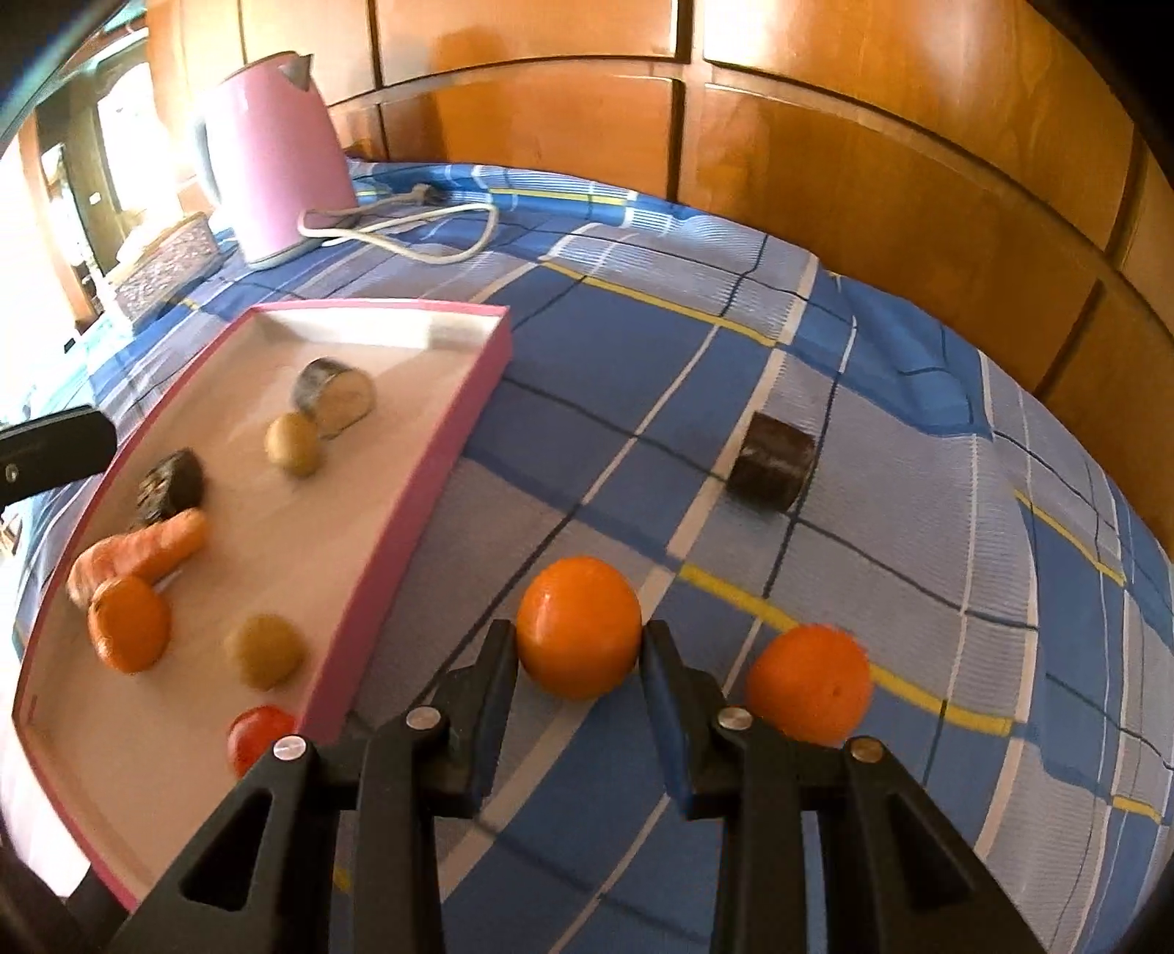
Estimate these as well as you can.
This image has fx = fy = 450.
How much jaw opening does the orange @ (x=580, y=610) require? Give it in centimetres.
3.2
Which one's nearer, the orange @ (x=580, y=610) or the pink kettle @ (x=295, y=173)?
orange
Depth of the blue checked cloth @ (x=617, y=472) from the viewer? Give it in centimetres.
18.2
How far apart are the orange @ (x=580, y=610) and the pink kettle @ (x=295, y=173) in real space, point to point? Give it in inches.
18.7
